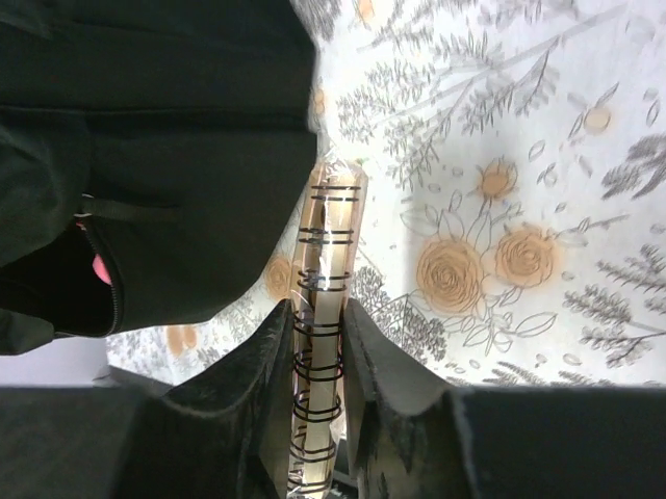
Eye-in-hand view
What distance separates the point at x=650, y=356 from the camera? Reply in plain English.
Roughly 17.6 centimetres from the viewpoint.

Compute the depth difference, the point at x=99, y=348 minus the point at x=365, y=134. Reply in plain English.
Something like 49.5 centimetres.

Tell me the distance between the point at x=365, y=134 and the point at x=650, y=356. Reply in plain English.
About 17.9 centimetres apart.

In terms of depth, which comes first from the camera: the point at x=188, y=58 or the point at x=258, y=360? Reply in plain English.
The point at x=258, y=360, I think.

How much distance lies between the point at x=258, y=360 and the point at x=99, y=348, point to point? Reply in plain English.
Roughly 79.5 centimetres in a straight line.

